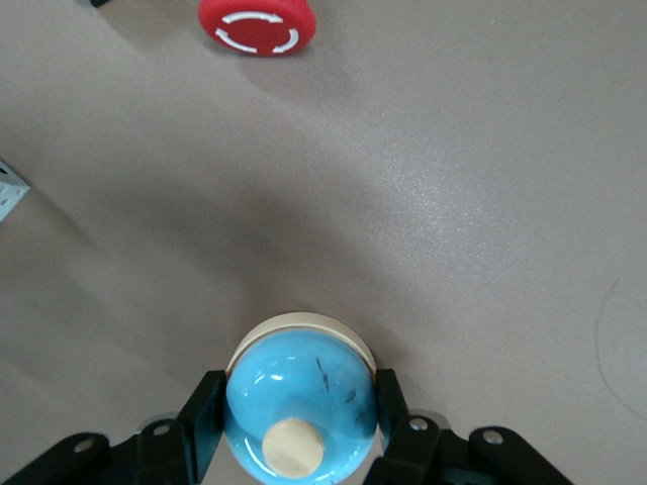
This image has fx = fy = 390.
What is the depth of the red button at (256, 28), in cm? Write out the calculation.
True size: about 3.7 cm
Opposite edges: (203, 28), (316, 28)
Apparent size = 316 - 203 = 113 px
Distance from the camera = focal length * true size / apparent size = 390 * 3.7 / 113 = 12.8 cm
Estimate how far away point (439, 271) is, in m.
0.16
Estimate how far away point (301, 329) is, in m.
0.15
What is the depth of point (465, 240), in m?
0.16
